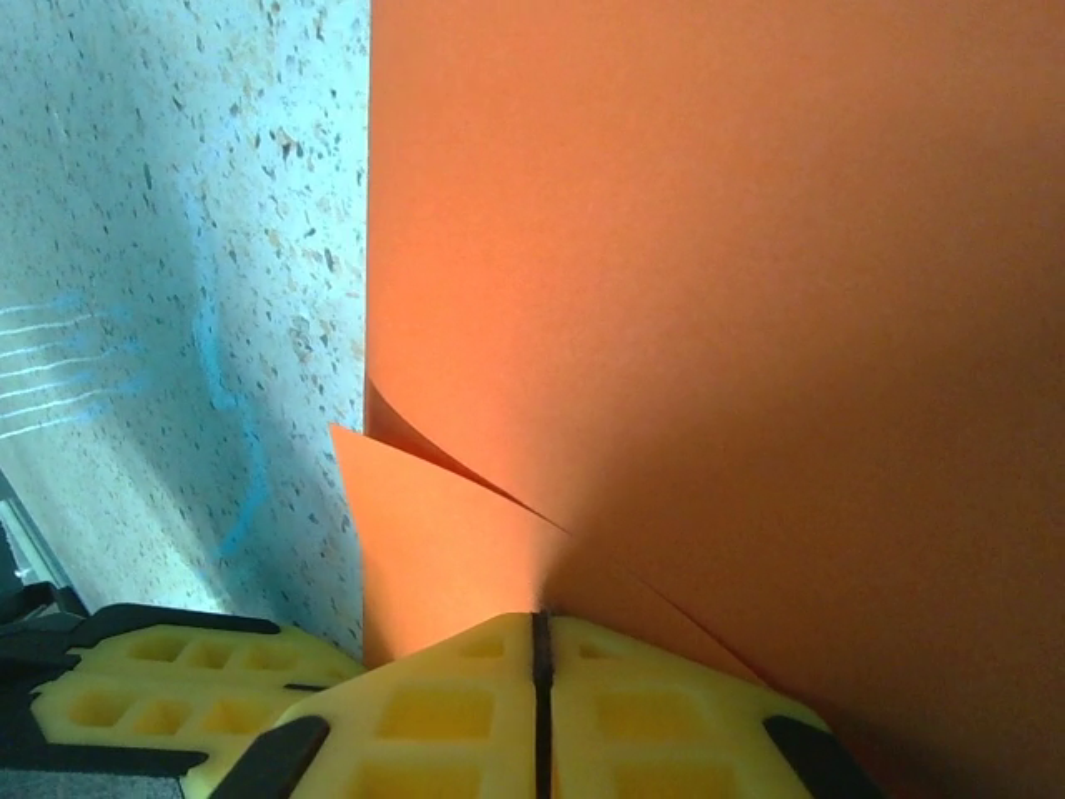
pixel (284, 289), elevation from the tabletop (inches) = 0
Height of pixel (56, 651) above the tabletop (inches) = 2
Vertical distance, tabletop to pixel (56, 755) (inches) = 2
